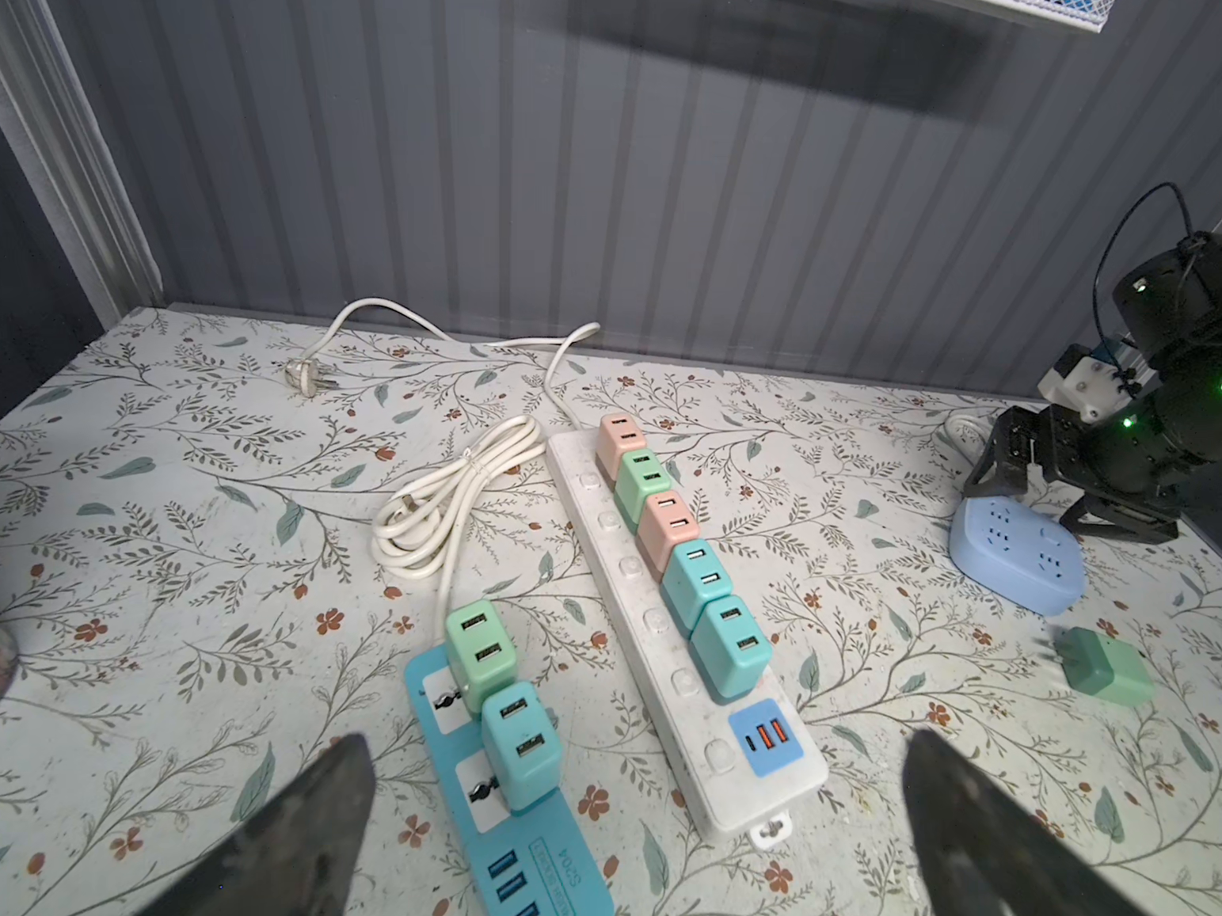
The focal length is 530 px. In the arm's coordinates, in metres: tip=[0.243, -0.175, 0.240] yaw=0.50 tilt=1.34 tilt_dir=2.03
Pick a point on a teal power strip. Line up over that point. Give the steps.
Teal power strip: at (533, 872)
Spot straight below the gripper: below the picture
Error right in the picture ≈ -0.011 m
Error up in the picture ≈ 0.034 m
Picture right, in the arm's axes = (cos(yaw), sin(yaw)) = (cos(0.50), sin(0.50)) = (0.878, 0.479)
Picture up, in the arm's axes = (-sin(yaw), cos(yaw)) = (-0.479, 0.878)
Move = error right × picture right + error up × picture up = -0.011 × (0.878, 0.479) + 0.034 × (-0.479, 0.878) = (-0.026, 0.025) m
Target = tip + move = (0.243, -0.175) + (-0.026, 0.025) = (0.217, -0.150) m
Distance to move = √((-0.026)² + 0.025²) = 0.036 m
Lined up before moving (within 0.02 m)? 0.036 ≥ 0.02, so no
